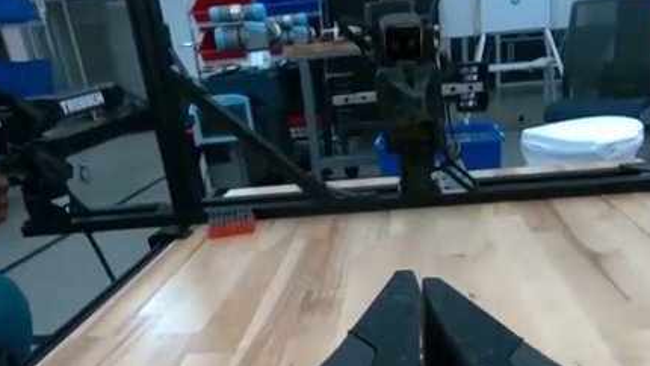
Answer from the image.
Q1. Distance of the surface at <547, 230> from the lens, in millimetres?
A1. approximately 581 millimetres

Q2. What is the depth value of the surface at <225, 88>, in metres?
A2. approximately 2.573 metres

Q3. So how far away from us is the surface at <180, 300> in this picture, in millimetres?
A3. approximately 541 millimetres

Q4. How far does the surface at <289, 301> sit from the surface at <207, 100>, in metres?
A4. approximately 0.354 metres

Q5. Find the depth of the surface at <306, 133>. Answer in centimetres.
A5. approximately 310.5 centimetres

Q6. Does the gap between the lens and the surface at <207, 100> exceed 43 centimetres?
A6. yes

